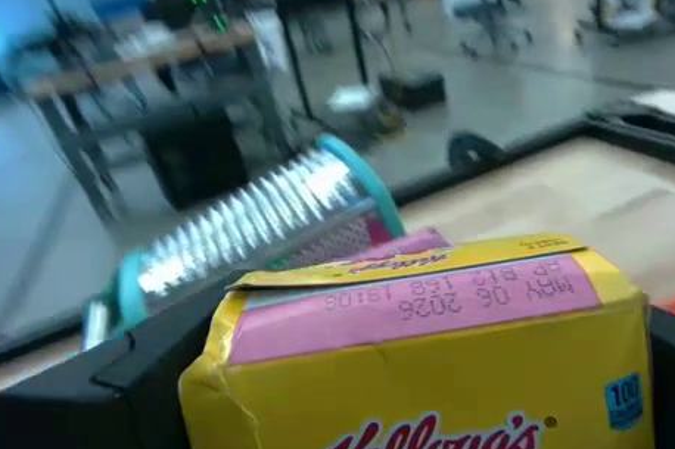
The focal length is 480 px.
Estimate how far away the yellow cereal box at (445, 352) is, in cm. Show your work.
Physical size ≈ 6.4 cm
Endpoints: (204, 352), (647, 352)
Size in pixels = 647 − 204 = 443 px
Distance from the camera = focal length × physical size ÷ size in pixels = 480 × 6.4 ÷ 443 = 6.9 cm
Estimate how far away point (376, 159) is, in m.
2.854
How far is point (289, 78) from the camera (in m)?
3.599
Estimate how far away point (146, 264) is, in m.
0.348
